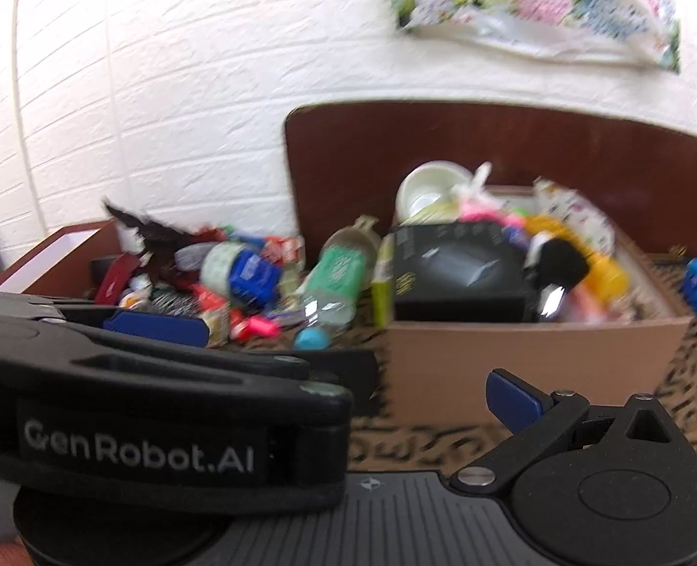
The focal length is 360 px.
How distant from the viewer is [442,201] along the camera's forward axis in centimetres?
45.3

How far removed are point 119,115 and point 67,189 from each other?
22.8 cm

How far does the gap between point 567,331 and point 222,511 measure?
24.4cm

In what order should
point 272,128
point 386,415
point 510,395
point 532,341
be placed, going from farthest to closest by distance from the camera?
1. point 272,128
2. point 386,415
3. point 532,341
4. point 510,395

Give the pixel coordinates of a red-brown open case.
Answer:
(53, 260)

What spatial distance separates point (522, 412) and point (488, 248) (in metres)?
0.187

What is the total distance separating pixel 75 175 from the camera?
0.562 metres

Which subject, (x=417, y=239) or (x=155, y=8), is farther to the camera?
(x=155, y=8)

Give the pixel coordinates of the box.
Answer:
[530,358]

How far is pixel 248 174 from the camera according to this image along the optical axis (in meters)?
0.532

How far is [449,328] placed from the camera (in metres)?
0.235

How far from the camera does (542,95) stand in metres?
0.412

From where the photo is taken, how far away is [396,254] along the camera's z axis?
0.918ft

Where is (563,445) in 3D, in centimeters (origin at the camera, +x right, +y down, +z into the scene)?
(4.9, 3.8, 6.8)

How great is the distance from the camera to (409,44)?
1.340 ft

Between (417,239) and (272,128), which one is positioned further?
(272,128)

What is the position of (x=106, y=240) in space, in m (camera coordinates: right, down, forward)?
(-0.460, -0.079, 0.576)

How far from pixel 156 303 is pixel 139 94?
35.3 centimetres

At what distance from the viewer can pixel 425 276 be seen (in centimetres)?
25.4
